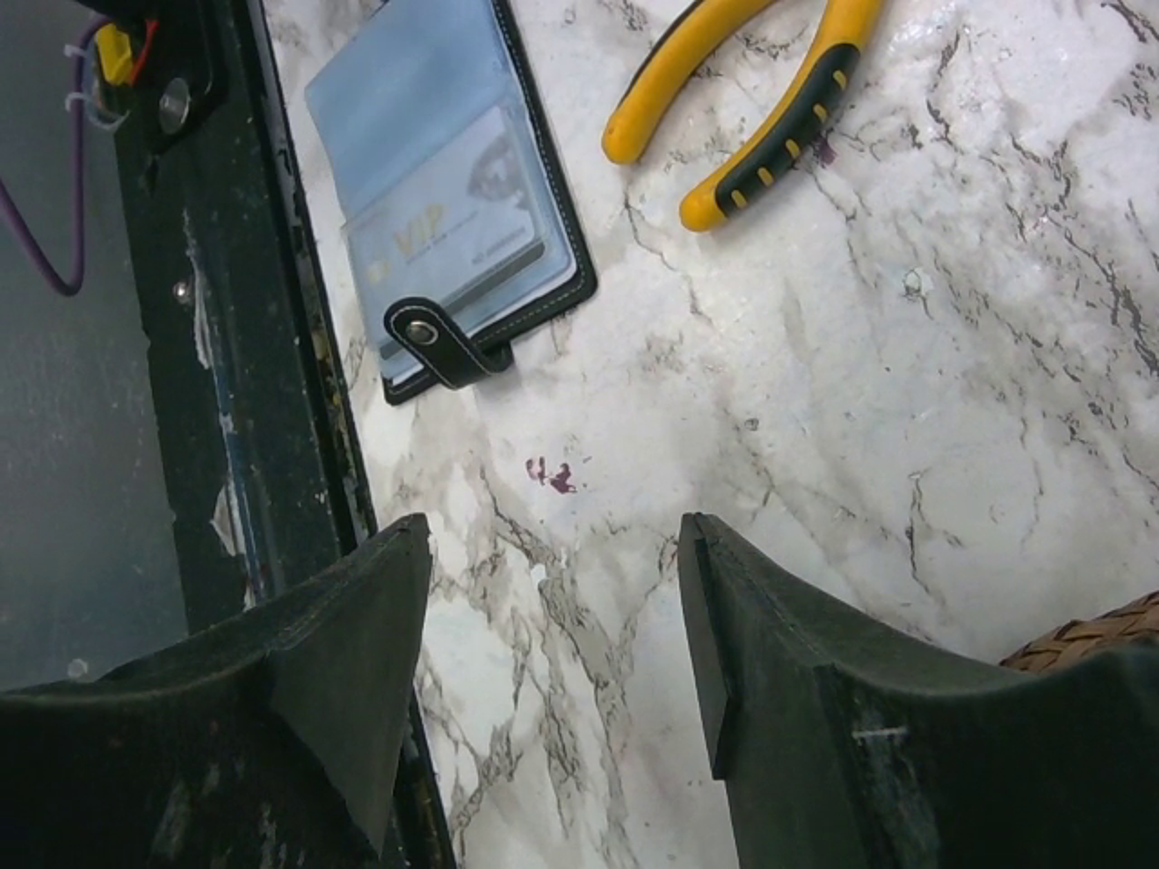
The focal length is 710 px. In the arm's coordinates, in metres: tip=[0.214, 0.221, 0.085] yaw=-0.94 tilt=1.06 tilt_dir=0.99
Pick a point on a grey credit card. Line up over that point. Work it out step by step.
Grey credit card: at (453, 218)
Spot straight below the gripper: (699, 521)
Gap right in the picture ≈ -0.086 m
Gap up in the picture ≈ 0.109 m
Picture right, in the arm's axes = (cos(yaw), sin(yaw)) = (cos(-0.94), sin(-0.94)) = (0.590, -0.808)
Picture up, in the arm's axes = (-sin(yaw), cos(yaw)) = (0.808, 0.590)
Move = gap right × picture right + gap up × picture up = -0.086 × (0.590, -0.808) + 0.109 × (0.808, 0.590) = (0.037, 0.134) m
Goal = tip + move = (0.214, 0.221) + (0.037, 0.134) = (0.251, 0.355) m
Distance to move = √(0.037² + 0.134²) = 0.139 m
Lined up to begin with (within 0.02 m)? 0.139 ≥ 0.02, so no
